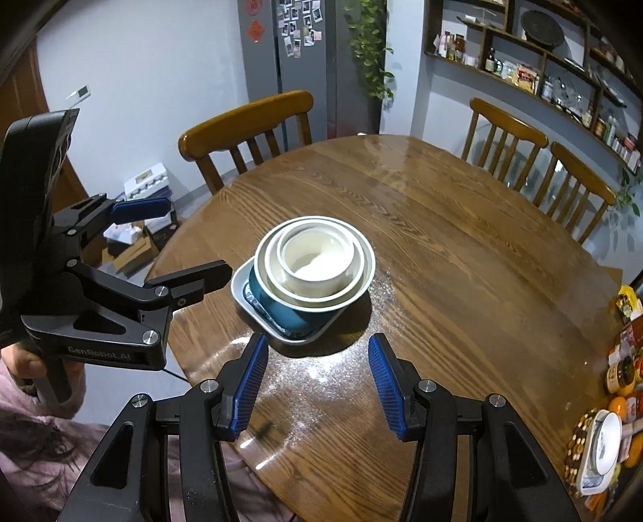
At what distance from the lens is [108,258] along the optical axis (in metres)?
1.234

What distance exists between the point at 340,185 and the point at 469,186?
332 mm

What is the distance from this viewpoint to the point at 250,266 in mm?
347

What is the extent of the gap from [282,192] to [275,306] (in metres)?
0.287

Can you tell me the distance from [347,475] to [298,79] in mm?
1600

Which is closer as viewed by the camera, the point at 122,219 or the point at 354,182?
the point at 122,219

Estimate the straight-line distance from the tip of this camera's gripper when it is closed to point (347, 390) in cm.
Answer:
17.0

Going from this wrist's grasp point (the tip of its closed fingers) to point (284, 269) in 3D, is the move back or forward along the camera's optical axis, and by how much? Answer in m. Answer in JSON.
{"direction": "forward", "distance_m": 0.132}

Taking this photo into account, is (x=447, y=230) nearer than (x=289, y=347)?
No

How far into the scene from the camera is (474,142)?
3.475 feet

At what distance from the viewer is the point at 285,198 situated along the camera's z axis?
47.5cm

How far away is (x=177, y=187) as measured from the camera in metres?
1.656

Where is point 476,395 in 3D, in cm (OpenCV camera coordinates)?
(20.1, 15.5, 24.3)

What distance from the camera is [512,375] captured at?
0.249 metres

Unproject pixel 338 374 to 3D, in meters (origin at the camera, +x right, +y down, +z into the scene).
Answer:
(0.023, 0.118, 0.276)

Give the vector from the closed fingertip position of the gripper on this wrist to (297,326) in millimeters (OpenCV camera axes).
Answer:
(-26, 24, 156)

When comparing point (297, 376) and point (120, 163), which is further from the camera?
point (120, 163)

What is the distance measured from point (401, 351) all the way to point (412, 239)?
202mm

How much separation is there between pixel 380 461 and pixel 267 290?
0.232 m

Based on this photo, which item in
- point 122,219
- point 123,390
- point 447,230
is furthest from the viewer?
point 123,390

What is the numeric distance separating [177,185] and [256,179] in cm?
156.2

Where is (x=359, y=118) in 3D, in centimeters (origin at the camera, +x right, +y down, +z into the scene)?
(25.1, -97.7, 131.3)

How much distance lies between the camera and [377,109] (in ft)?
4.396

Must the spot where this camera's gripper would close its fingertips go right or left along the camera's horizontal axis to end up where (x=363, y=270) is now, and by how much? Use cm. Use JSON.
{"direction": "right", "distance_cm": 5.0}

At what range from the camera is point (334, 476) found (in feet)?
0.664

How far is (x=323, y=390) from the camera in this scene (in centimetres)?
26.5

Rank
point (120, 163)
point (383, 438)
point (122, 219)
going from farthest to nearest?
point (120, 163), point (383, 438), point (122, 219)
